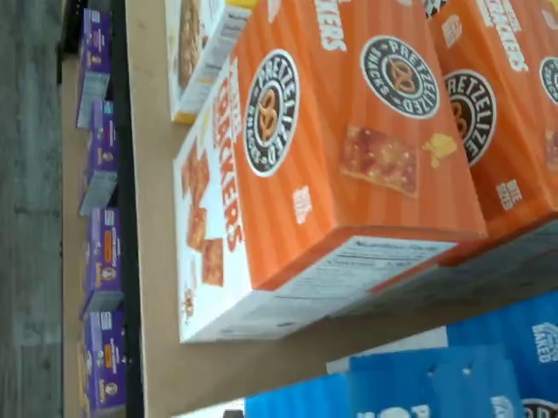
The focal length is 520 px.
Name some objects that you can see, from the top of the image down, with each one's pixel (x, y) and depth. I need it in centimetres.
- white and yellow box: [201, 34], 34.5 cm
- orange cracker box: [499, 58], 26.7 cm
- purple box: [94, 70], 92.6 cm
- orange cracker box: [324, 162], 18.9 cm
- purple box: [98, 183], 89.8 cm
- purple box: [101, 280], 78.8 cm
- blue snack box: [527, 330], 23.6 cm
- purple box: [101, 357], 74.9 cm

